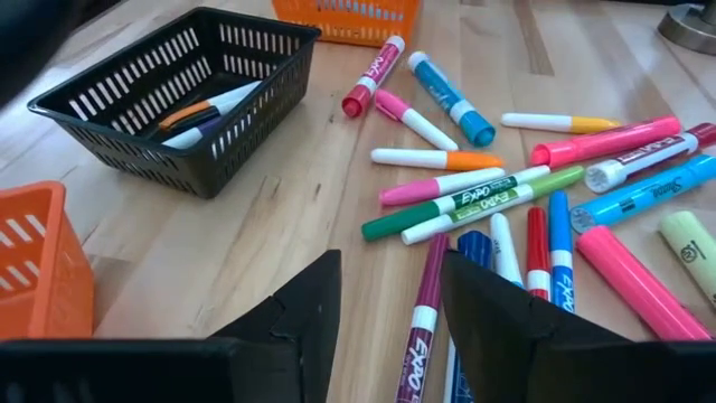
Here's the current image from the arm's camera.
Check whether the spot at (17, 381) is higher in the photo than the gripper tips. No
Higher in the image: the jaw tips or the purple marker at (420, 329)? The jaw tips
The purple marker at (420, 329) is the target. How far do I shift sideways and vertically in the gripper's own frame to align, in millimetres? Right 17 millimetres; down 54 millimetres
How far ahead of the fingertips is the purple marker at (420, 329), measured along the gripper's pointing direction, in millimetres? 39 millimetres
